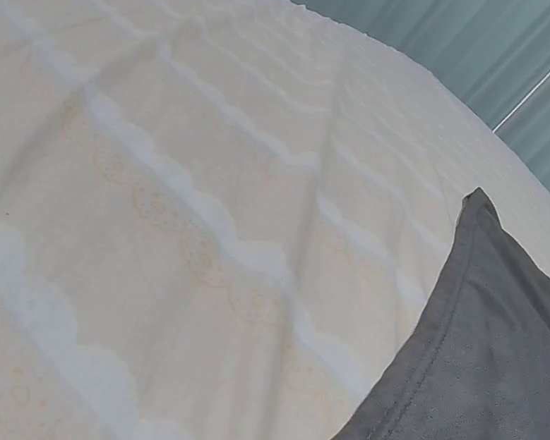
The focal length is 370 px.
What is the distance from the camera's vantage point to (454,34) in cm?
147.1

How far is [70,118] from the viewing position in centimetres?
16.8

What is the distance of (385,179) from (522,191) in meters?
0.552

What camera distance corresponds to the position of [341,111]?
346 mm

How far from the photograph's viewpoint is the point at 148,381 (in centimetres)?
9.8

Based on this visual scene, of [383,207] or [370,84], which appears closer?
[383,207]

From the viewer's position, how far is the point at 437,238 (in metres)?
0.256

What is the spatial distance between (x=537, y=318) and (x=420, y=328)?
158mm

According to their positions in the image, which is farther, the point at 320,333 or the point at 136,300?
the point at 320,333

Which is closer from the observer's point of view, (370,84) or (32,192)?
(32,192)

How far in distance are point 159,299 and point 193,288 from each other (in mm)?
14

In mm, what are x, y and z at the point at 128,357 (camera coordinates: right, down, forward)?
(-44, 38, 101)

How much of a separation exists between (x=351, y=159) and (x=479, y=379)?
181mm

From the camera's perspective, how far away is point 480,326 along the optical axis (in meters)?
0.193

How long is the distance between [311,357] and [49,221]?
0.106 m

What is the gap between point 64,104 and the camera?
17.2 cm

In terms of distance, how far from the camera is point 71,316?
0.104m

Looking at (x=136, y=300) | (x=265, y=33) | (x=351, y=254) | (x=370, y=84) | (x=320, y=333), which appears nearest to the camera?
(x=136, y=300)

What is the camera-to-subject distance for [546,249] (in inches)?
17.57

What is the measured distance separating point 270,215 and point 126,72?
12.8 cm

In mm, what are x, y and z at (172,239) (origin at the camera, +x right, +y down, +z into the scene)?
(-39, 6, 142)

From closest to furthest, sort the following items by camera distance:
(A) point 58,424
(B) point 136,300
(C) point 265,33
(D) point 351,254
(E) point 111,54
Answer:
(A) point 58,424 → (B) point 136,300 → (D) point 351,254 → (E) point 111,54 → (C) point 265,33

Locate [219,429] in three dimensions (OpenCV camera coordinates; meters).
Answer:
(-0.018, 0.059, 0.095)
